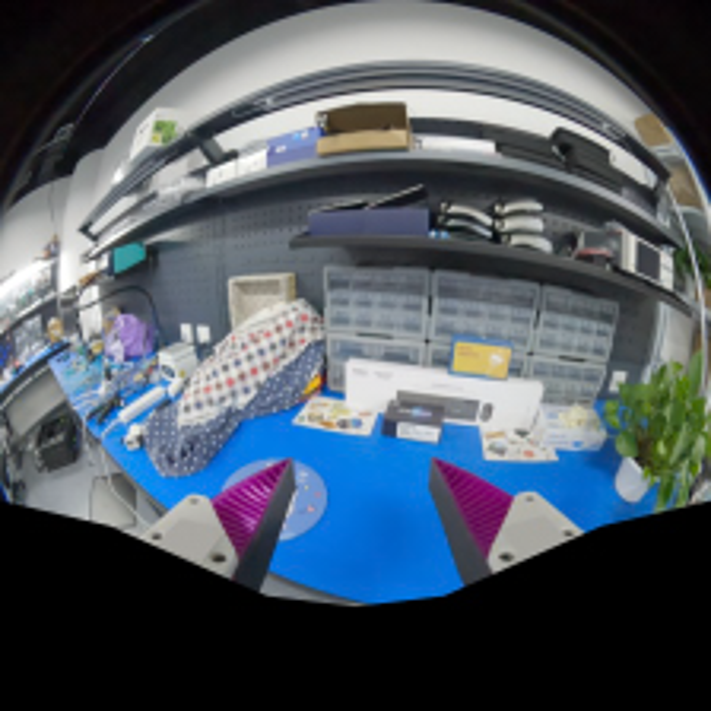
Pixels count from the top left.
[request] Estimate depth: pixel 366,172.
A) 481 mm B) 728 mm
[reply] B
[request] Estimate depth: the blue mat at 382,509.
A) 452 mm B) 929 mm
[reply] A
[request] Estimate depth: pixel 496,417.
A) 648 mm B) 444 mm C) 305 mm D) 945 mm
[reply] A
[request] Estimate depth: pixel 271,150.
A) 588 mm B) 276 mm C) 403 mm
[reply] A
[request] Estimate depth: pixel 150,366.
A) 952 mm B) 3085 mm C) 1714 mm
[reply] A
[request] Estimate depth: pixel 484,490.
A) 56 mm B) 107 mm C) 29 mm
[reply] B
